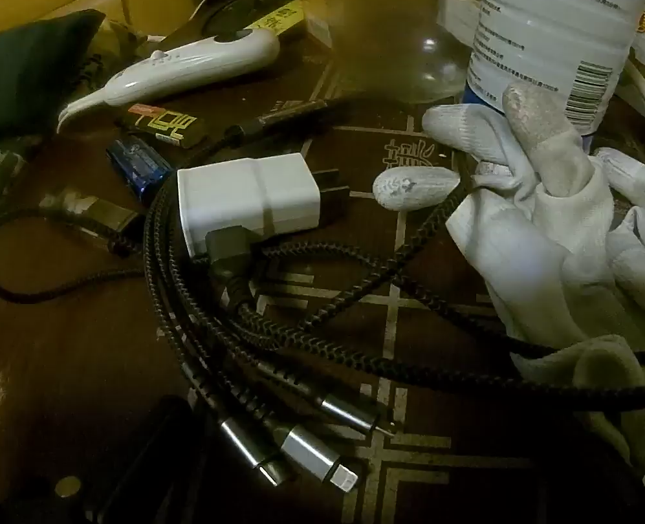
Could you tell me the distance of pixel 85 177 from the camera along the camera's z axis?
23.3 cm

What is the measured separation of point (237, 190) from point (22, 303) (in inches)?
5.22

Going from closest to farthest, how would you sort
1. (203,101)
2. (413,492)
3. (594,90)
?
(413,492) < (594,90) < (203,101)

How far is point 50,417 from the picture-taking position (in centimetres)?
12.8

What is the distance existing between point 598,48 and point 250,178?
166 millimetres

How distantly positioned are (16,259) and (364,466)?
220 mm

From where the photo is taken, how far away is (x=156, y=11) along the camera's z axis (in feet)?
1.738

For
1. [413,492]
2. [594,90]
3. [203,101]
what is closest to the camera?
[413,492]

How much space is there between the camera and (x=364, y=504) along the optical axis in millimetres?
100

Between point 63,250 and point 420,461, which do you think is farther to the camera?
point 63,250

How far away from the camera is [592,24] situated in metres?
0.120

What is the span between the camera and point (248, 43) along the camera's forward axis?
256 millimetres

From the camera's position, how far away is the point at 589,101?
0.497 ft

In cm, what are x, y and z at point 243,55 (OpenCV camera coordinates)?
(-5.9, -14.8, 25.7)

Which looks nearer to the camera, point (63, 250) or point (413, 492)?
point (413, 492)

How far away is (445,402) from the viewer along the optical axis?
0.119 m

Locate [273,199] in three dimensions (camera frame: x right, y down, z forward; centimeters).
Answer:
(-2.0, -2.5, 15.6)

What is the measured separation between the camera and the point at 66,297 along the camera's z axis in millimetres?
166

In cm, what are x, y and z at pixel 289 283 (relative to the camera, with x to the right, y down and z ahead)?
(-1.3, 0.8, 15.8)

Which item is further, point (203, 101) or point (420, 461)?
point (203, 101)

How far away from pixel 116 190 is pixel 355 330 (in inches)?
6.73

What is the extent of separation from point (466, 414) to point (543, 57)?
0.156m

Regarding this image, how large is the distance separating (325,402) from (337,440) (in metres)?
0.014
